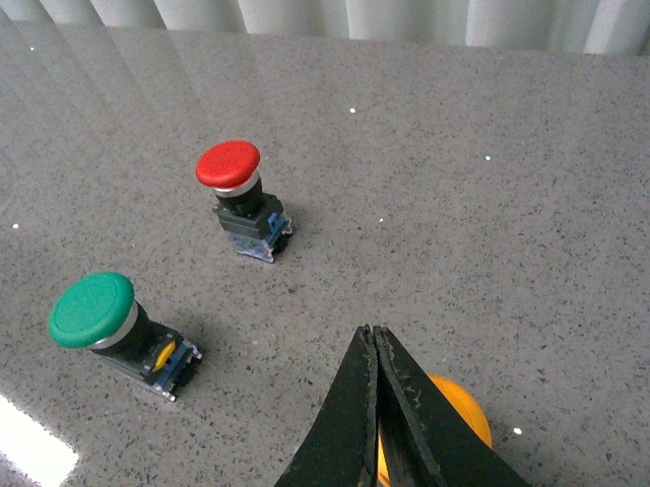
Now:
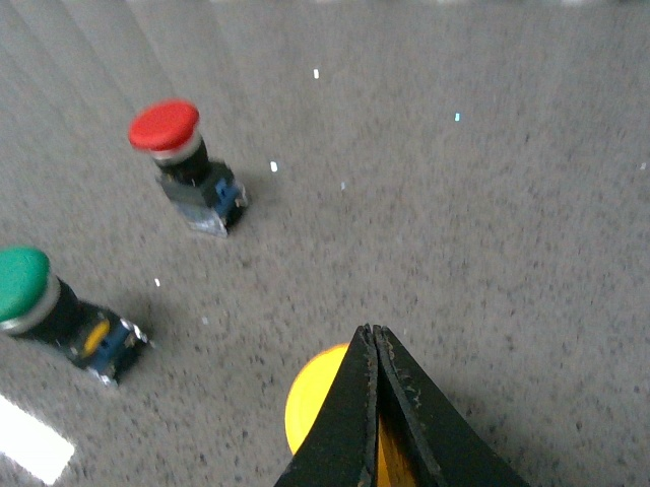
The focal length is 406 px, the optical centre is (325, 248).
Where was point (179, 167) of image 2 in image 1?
[236, 200]
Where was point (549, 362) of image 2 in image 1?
[579, 395]
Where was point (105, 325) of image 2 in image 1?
[171, 344]
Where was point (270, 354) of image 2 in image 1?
[318, 376]
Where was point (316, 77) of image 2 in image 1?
[352, 113]
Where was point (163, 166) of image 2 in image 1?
[221, 198]
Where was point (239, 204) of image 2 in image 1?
[284, 233]
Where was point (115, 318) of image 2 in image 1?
[180, 338]
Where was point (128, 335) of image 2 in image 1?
[187, 354]
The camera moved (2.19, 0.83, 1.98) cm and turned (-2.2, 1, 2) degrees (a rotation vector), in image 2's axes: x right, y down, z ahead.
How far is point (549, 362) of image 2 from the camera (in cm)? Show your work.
In image 1: (579, 395)
Lens distortion: small
Without the rotation = (579, 395) rotated by (2.2, -1, -2) degrees = (571, 368)
Parallax in x = 571 - 549 = 22 px
Pixels from centre = 571 - 325 = 246 px
Depth = (focal length * move right - pixels from centre * move ahead) / parallax = (406 * 2.19 - 246 * 1.98) / 22 = (889.14 - 487.08) / 22 = 402.06 / 22 = 18.3 cm
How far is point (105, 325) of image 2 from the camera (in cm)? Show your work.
In image 1: (171, 344)
Lens distortion: small
Without the rotation = (171, 344) rotated by (2.2, -1, -2) degrees = (167, 334)
Parallax in x = 167 - 105 = 62 px
Pixels from centre = 167 - 325 = -158 px
Depth = (focal length * move right - pixels from centre * move ahead) / parallax = (406 * 2.19 - (-158) * 1.98) / 62 = (889.14 - (-312.84)) / 62 = 1201.98 / 62 = 19.4 cm
